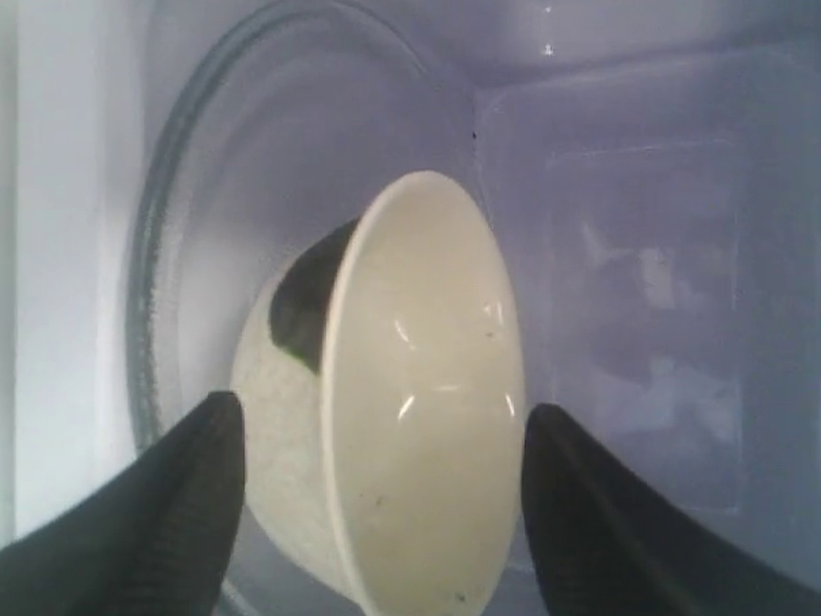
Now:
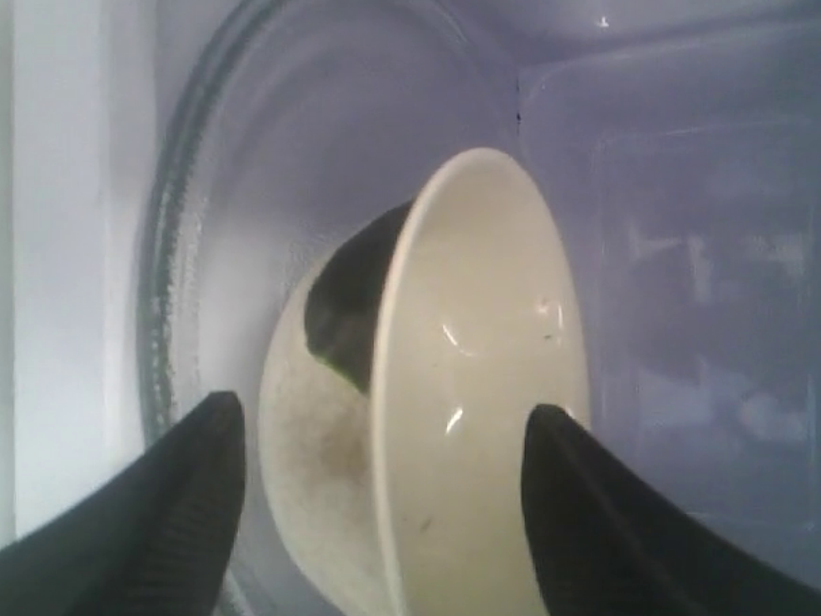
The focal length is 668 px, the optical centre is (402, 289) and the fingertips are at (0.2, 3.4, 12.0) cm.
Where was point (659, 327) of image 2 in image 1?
[612, 331]
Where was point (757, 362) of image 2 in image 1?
[701, 364]
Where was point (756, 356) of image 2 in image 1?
[700, 359]
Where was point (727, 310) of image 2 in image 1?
[674, 317]
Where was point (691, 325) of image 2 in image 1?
[640, 330]
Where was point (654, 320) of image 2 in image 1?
[607, 324]
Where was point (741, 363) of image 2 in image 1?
[686, 365]
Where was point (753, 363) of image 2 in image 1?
[698, 367]
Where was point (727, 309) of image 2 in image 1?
[674, 316]
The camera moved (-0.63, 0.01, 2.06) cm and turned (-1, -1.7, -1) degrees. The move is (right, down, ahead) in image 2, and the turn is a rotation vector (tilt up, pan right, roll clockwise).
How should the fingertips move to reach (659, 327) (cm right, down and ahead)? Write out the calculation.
In image 1: (612, 331)
Lens distortion: small
Corrected for the turn = (612, 331) rotated by (1, 1.7, 1) degrees = (633, 324)
Parallax in x = 633 − 659 = -26 px
Pixels from centre = 633 − 402 = 231 px
Depth = (focal length × move right − pixels from centre × move ahead) / parallax = (668 × (-0.63) − 231 × 2.06) / (-26) = (-420.84 − 475.86) / (-26) = -896.7 / (-26) = 34.5 cm
Right of the camera = (x − centre x) × depth / focal length = (659 − 402) × 34.5 / 668 = 13.3 cm
Down from the camera = (y − centre y) × depth / focal length = (327 − 289) × 34.5 / 668 = 2.0 cm
From the fingertips = (right, down, depth) − fingertips = (13.3, 2.0, 34.5) − (0.2, 3.4, 12.0) = (13.1, -1.4, 22.5) cm
Between the fingers? no
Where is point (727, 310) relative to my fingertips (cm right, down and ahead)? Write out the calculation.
In image 1: (674, 317)
Lens distortion: small
Corrected for the turn = (674, 317) rotated by (1, 1.7, 1) degrees = (697, 311)
Parallax in x = 697 − 727 = -30 px
Pixels from centre = 697 − 402 = 295 px
Depth = (focal length × move right − pixels from centre × move ahead) / parallax = (668 × (-0.63) − 295 × 2.06) / (-30) = (-420.84 − 607.7) / (-30) = -1028.54 / (-30) = 34.3 cm
Right of the camera ≈ 16.5 cm
Down from the camera ≈ 1.1 cm
From the fingertips = (right, down, depth) − fingertips = (16.5, 1.1, 34.3) − (0.2, 3.4, 12.0) = (16.3, -2.3, 22.3) cm
Between the fingers? no
